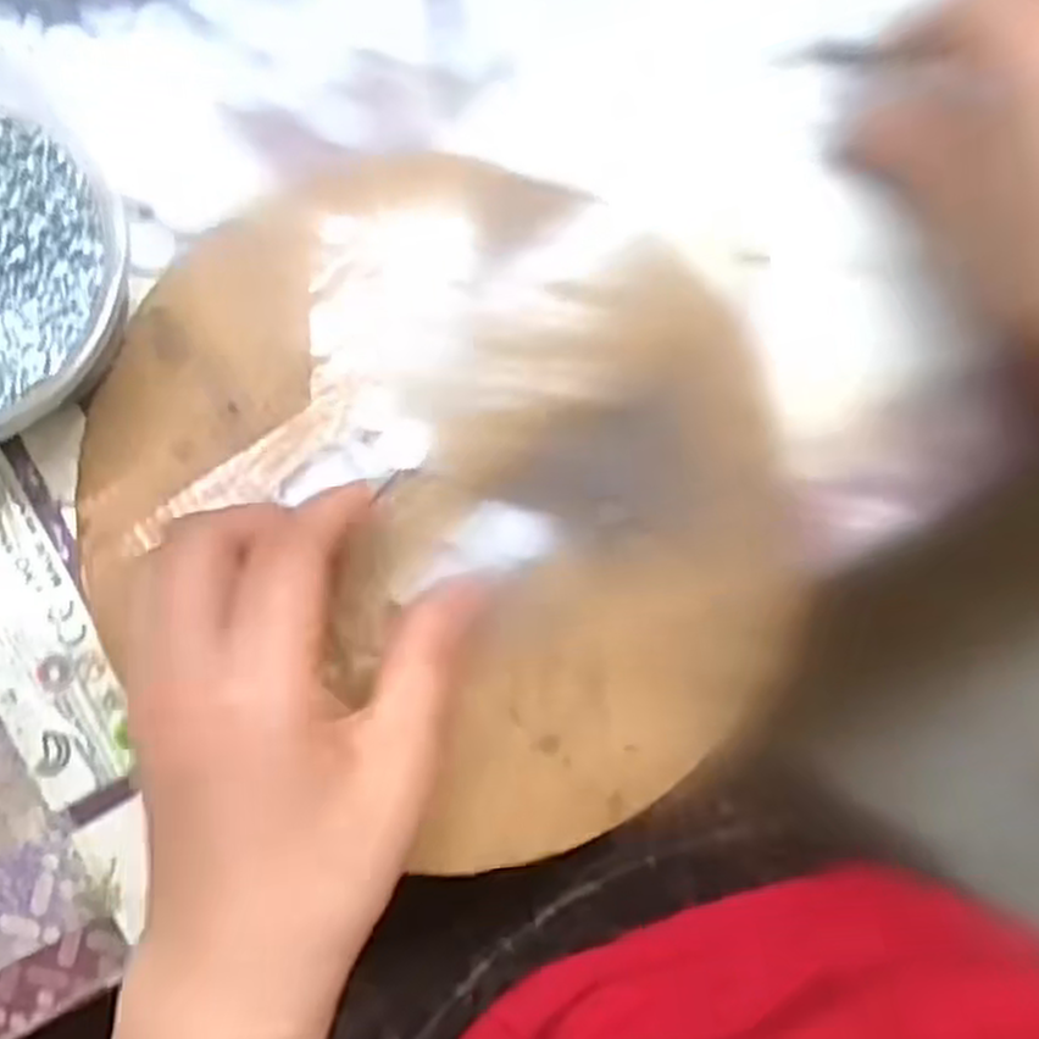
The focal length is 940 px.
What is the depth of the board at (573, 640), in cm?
30.5
